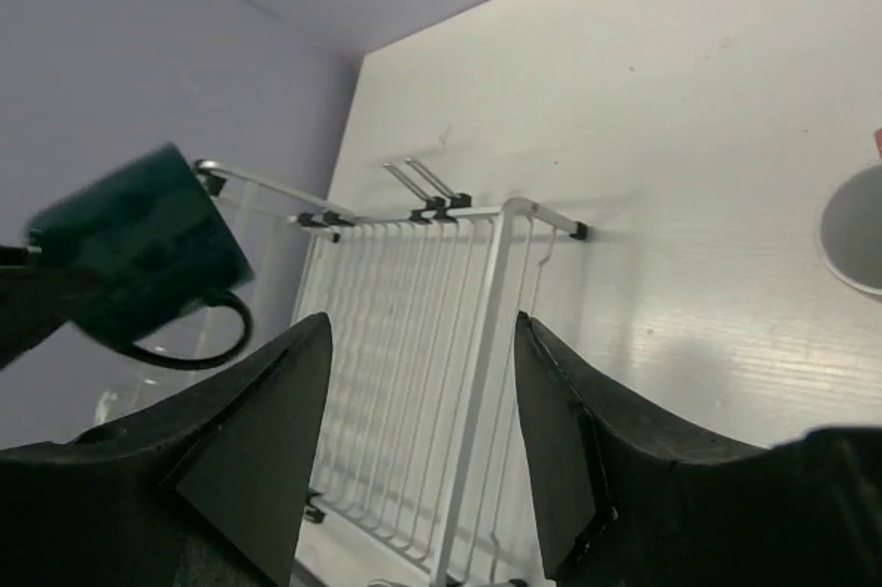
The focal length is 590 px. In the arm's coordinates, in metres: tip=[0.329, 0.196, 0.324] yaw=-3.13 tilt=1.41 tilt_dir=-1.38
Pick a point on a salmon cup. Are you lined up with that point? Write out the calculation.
Salmon cup: pixel (869, 231)
Going straight down, the gripper lands at: (836, 449)
Error right in the image ≈ 0.057 m
Error up in the image ≈ 0.101 m
Image right, in the arm's axes = (cos(yaw), sin(yaw)) = (cos(-3.13), sin(-3.13)) = (-1.000, -0.012)
Image up, in the arm's axes = (-sin(yaw), cos(yaw)) = (0.012, -1.000)
Move = error right · image right + error up · image up = 0.057 · (-1.000, -0.012) + 0.101 · (0.012, -1.000) = (-0.056, -0.102) m
New position = tip + move = (0.329, 0.196) + (-0.056, -0.102) = (0.273, 0.094) m
Distance to move = √((-0.056)² + (-0.102)²) = 0.116 m
Lined up (within 0.02 m)? 0.116 ≥ 0.02, so no
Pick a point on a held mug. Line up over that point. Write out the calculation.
Held mug: pixel (139, 246)
Going straight down, the gripper lands at: (836, 449)
Error right in the image ≈ -0.170 m
Error up in the image ≈ 0.076 m
Image right, in the arm's axes = (cos(yaw), sin(yaw)) = (cos(-3.13), sin(-3.13)) = (-1.000, -0.012)
Image up, in the arm's axes = (-sin(yaw), cos(yaw)) = (0.012, -1.000)
Move = error right · image right + error up · image up = -0.170 · (-1.000, -0.012) + 0.076 · (0.012, -1.000) = (0.171, -0.074) m
New position = tip + move = (0.329, 0.196) + (0.171, -0.074) = (0.500, 0.122) m
Distance to move = √(0.171² + (-0.074)²) = 0.186 m
Lined up already (within 0.02 m)? 0.186 ≥ 0.02, so no
